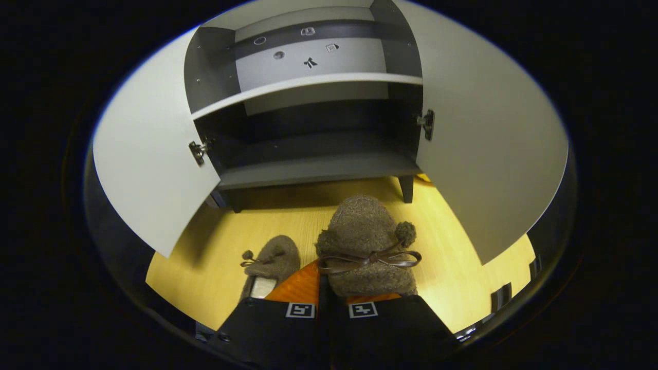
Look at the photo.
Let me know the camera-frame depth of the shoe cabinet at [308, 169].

Looks like 34.0 centimetres.

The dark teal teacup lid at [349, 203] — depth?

No dark teal teacup lid in view, so I can't say.

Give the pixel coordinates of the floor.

[206, 257]

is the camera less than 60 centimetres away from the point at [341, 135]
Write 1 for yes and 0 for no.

1

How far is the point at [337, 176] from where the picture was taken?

I'd estimate 31.6 centimetres.

